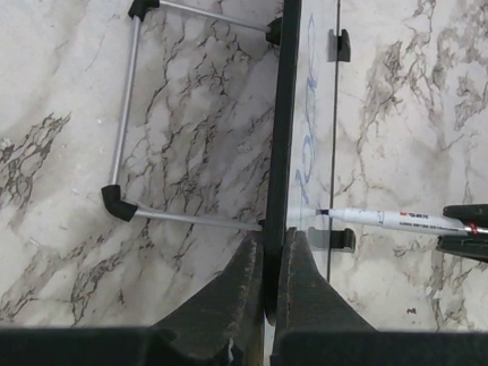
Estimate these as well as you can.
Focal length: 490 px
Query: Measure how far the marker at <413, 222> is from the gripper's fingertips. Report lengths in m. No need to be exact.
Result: 0.13
